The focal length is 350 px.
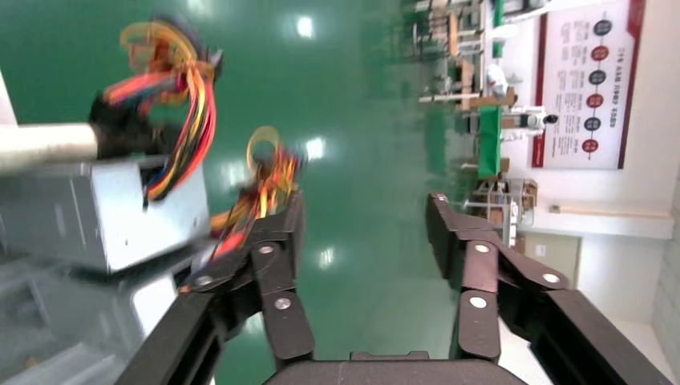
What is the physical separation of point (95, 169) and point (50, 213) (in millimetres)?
62

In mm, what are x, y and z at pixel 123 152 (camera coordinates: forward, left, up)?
(311, 196, 39)

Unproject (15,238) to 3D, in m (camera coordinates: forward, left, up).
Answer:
(0.275, 0.259, -0.034)

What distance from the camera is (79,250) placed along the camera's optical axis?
23.9cm

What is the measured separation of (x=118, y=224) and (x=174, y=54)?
0.147 metres

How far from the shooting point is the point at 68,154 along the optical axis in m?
0.274

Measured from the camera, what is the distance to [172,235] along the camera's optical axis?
0.268 metres

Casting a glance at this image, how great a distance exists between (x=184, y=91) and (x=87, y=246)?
0.137 m

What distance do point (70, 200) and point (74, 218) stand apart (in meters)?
0.012

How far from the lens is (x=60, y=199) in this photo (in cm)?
23.8

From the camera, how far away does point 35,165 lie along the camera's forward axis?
258 millimetres

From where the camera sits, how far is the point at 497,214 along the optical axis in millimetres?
7606

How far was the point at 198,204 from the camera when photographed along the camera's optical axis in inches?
11.45

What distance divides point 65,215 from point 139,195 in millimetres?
50

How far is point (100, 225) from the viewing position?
225 millimetres

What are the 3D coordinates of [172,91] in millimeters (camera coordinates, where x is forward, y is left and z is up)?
(277, 135, 83)

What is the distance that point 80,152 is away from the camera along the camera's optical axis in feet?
0.920
